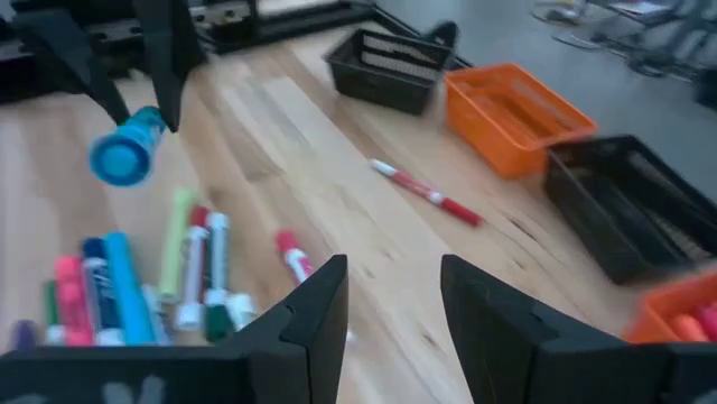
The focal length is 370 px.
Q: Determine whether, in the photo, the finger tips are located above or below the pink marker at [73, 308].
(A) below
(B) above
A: (B) above
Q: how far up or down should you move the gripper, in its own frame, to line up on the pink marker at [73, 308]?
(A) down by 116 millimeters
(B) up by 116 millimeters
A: (A) down by 116 millimeters
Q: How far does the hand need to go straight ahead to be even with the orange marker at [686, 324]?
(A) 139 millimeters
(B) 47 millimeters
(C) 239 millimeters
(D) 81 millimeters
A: (A) 139 millimeters
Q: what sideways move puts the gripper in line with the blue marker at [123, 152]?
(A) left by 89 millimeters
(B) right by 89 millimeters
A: (A) left by 89 millimeters
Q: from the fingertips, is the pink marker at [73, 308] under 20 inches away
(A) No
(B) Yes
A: (B) Yes
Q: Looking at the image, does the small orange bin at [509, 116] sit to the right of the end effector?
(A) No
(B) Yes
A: (B) Yes
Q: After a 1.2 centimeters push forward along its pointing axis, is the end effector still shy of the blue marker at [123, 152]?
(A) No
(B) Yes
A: (B) Yes
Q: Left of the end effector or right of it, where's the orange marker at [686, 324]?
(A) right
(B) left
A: (A) right
